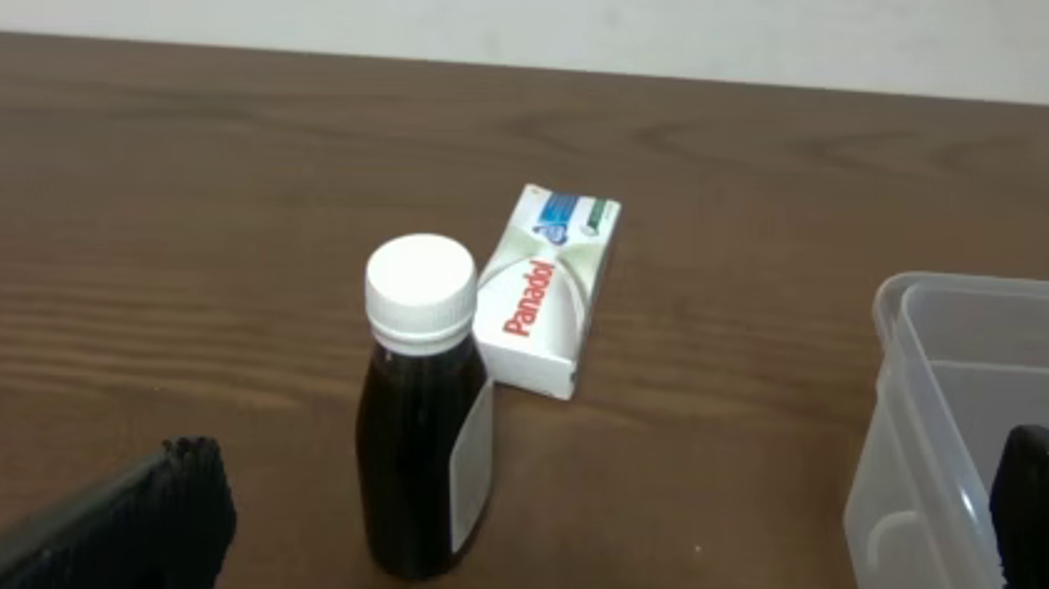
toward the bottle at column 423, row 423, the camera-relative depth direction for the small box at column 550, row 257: closer
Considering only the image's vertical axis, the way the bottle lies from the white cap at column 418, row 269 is down.
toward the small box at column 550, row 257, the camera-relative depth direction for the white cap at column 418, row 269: farther
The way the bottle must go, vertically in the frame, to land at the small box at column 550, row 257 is up.
